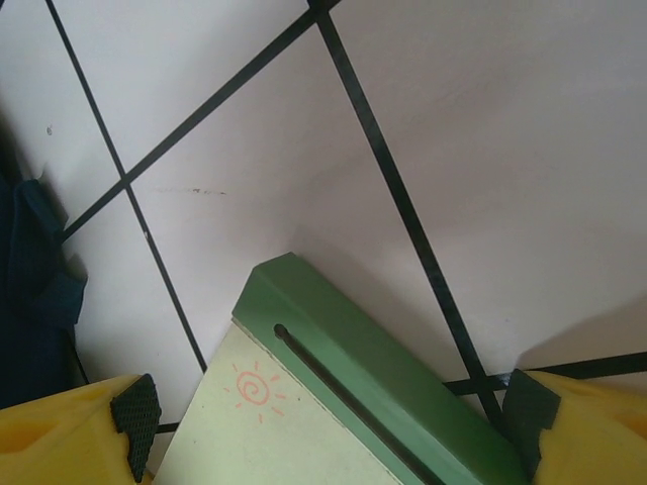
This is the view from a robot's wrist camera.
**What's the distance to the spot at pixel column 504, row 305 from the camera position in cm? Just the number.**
9

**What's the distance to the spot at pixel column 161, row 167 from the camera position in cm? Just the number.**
14

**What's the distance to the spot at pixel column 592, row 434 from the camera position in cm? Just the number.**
6

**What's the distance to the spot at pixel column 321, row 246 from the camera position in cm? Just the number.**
11

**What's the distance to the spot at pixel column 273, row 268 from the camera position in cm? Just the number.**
10

